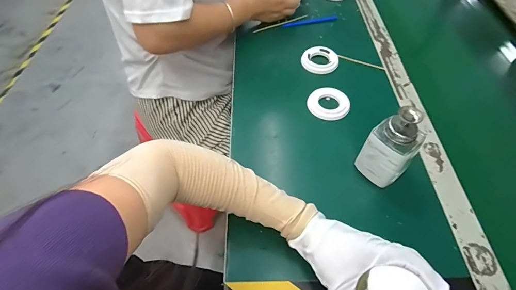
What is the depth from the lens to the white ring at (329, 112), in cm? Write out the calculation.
Edge pixels: (306, 103), (350, 103)
Actual size across the view ≈ 7.8 cm
Size in the image = 350 − 306 = 44 px
Focal length ≈ 300 px
Distance = focal length × actual size / size in the image = 300 × 7.8 / 44 = 53.2 cm
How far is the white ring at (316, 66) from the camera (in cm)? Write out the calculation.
Edge pixels: (300, 60), (339, 60)
Actual size across the view ≈ 7.9 cm
Size in the image = 339 − 300 = 39 px
Distance = focal length × actual size / size in the image = 300 × 7.9 / 39 = 60.8 cm
